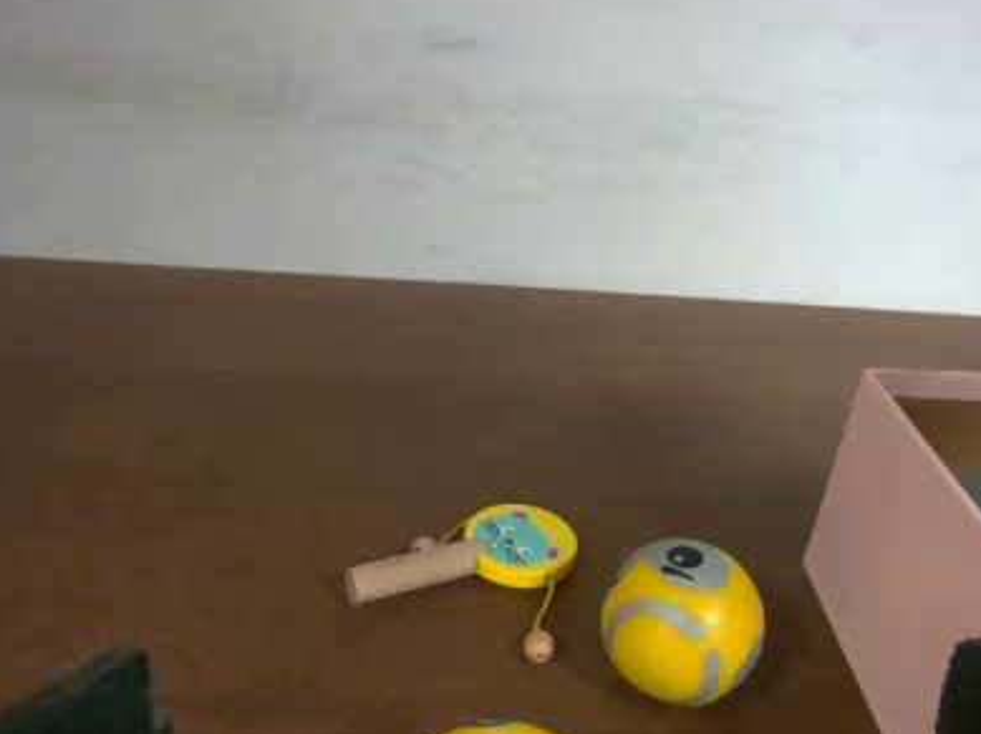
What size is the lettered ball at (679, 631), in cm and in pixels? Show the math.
Actual size ≈ 5.5 cm
Endpoints: (646, 693), (723, 551)
Size in the image = sqrt((723 - 646)^2 + (693 - 551)^2) = 162 px
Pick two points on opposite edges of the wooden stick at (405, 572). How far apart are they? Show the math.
Actual size ≈ 5.8 cm
Endpoints: (346, 587), (483, 553)
Size in the image = sqrt((483 - 346)^2 + (587 - 553)^2) = 141 px
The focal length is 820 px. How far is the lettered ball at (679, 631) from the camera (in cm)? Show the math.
Depth = focal length * actual size / size in the image = 820 * 5.5 / 162 = 27.8 cm
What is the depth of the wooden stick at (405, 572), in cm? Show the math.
Depth = focal length * actual size / size in the image = 820 * 5.8 / 141 = 33.7 cm
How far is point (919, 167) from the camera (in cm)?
59.1
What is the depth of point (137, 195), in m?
0.568
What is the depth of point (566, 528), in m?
0.370
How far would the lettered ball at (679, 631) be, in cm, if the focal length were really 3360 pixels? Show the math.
Depth = focal length * actual size / size in the image = 3360 * 5.5 / 162 = 114.1 cm
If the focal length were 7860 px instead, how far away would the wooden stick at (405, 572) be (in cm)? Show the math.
Depth = focal length * actual size / size in the image = 7860 * 5.8 / 141 = 323.3 cm
